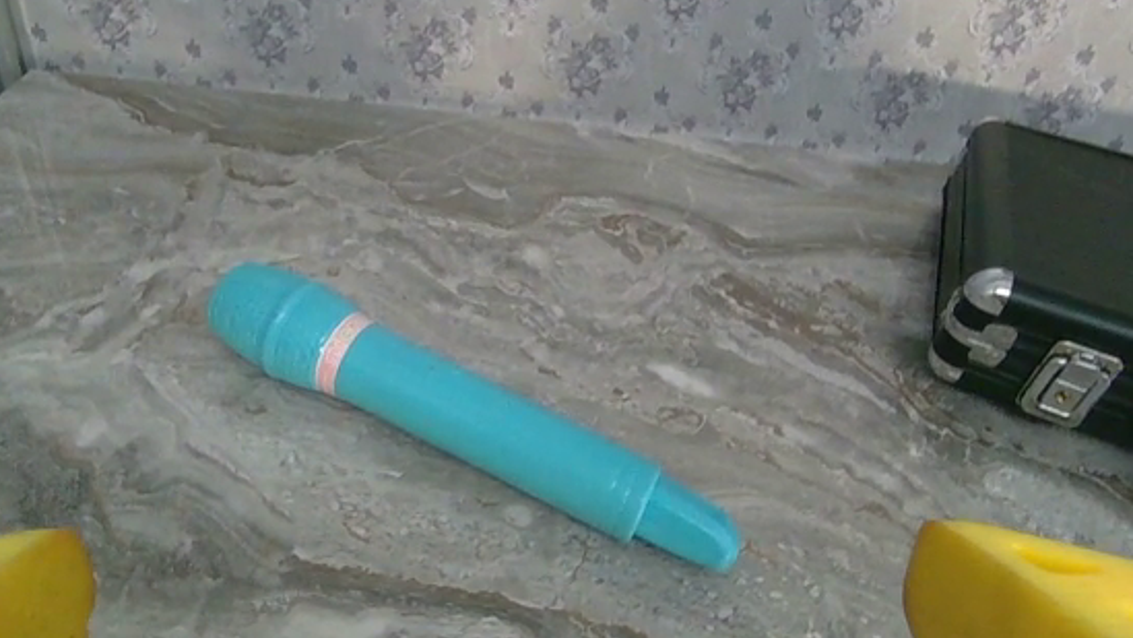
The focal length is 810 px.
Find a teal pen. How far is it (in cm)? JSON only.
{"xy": [461, 432], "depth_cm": 31.7}
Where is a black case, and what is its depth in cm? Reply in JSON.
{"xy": [1051, 288], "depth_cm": 35.6}
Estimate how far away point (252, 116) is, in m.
0.552
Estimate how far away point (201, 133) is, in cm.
52.8
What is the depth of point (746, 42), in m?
0.574
